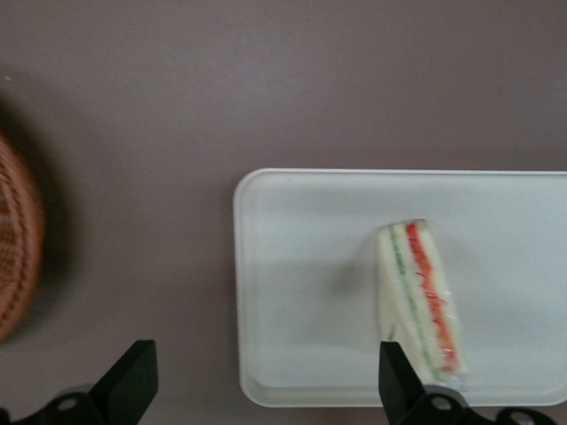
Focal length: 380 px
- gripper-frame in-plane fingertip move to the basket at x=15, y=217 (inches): left 8.9, then up 1.3
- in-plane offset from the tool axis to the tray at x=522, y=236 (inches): right 9.4, then up 0.2
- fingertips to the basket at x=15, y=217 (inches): 10.9
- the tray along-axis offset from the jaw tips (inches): 8.6
